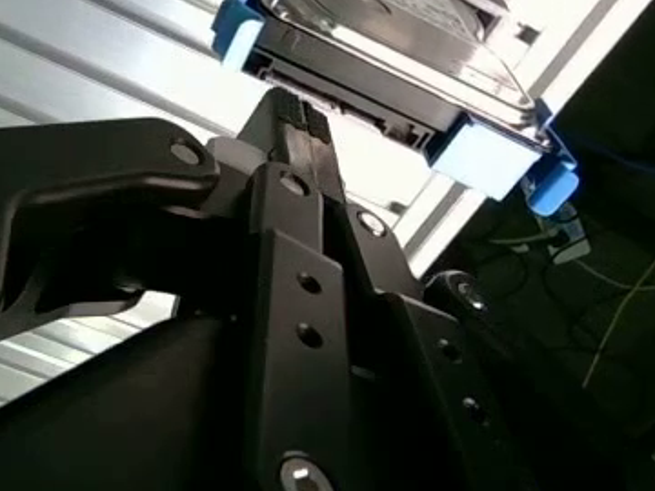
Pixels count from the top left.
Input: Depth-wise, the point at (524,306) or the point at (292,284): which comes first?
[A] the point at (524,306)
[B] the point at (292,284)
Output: [B] the point at (292,284)
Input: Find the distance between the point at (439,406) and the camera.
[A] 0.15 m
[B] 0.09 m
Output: [B] 0.09 m
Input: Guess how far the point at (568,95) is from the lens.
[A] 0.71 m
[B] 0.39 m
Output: [B] 0.39 m
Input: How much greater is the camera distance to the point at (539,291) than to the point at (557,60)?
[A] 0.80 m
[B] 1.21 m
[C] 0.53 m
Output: [B] 1.21 m
